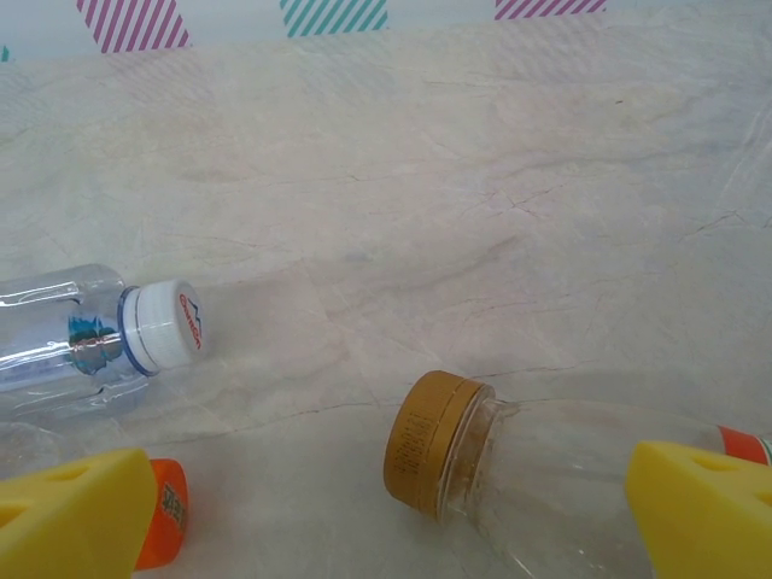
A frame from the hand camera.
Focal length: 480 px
from the fingertips, is the blue-labelled bottle under 19 centimeters away
Options: Yes | No
Yes

